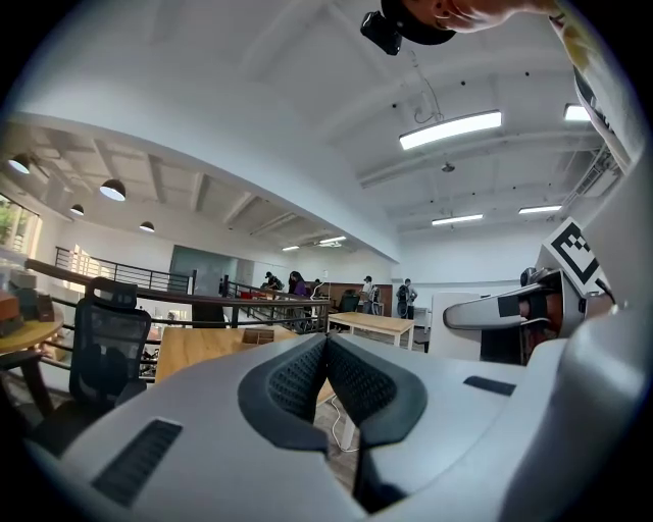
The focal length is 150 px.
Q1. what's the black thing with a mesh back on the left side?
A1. it's an office chair.

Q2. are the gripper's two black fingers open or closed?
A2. nearly closed, tips together

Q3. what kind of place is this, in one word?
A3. office

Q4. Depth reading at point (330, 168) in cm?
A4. About 274 cm.

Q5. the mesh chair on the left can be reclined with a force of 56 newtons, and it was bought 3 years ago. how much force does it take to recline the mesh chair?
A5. it takes 56 newtons to recline it.

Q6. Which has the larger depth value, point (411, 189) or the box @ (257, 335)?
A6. Point (411, 189) is more distant.

